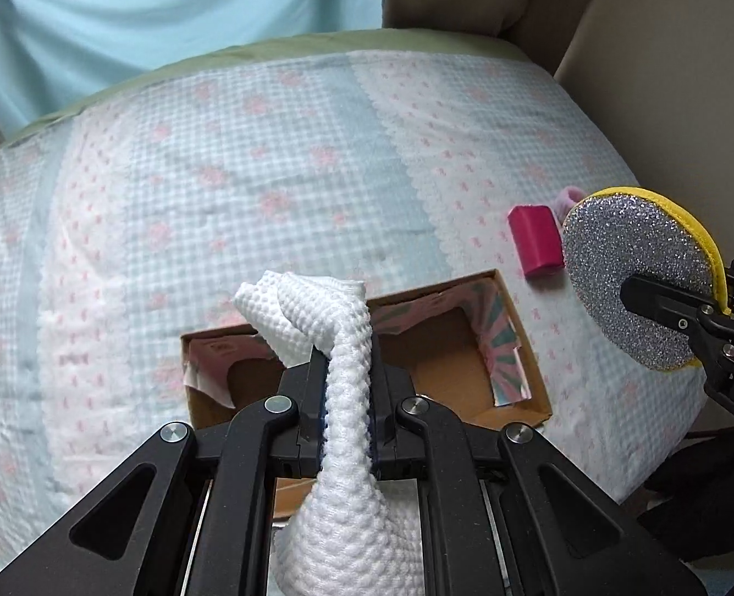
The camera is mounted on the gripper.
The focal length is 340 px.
Query: Which has the lower depth value, pixel column 470, row 400 or pixel column 507, row 124?
Result: Looking at pixel column 470, row 400 and pixel column 507, row 124, what sits nearer the lens is pixel column 470, row 400.
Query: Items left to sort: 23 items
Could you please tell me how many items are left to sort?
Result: 23 items
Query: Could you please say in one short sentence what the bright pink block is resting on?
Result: The bright pink block is resting on the patterned bedding.
Query: What's the distance to pixel column 121, row 403 from the camera position, in metres?
Result: The camera sees pixel column 121, row 403 at a depth of 0.319 m.
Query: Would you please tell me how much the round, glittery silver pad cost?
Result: Sorry, the photo can't show its price.
Query: In terms of depth, which comes first from the camera: the white bumpy cloth @ column 341, row 445 or the open cardboard box @ column 462, row 357?
Result: Out of the white bumpy cloth @ column 341, row 445 and the open cardboard box @ column 462, row 357, closest to the camera is the white bumpy cloth.
Query: Has pixel column 375, row 243 got more than 1 m of space between it and the camera?
Result: No
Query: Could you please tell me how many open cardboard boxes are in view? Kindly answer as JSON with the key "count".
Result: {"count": 1}
